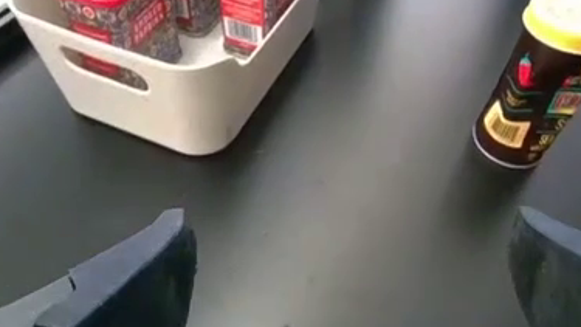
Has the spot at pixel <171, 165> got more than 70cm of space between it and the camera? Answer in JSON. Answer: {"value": false}
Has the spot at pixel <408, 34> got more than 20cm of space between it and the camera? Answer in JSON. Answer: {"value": true}
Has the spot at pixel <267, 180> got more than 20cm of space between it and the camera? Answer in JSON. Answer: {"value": true}
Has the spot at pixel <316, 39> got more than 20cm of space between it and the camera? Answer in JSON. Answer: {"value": true}
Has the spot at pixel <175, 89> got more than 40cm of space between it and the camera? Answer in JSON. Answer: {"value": false}
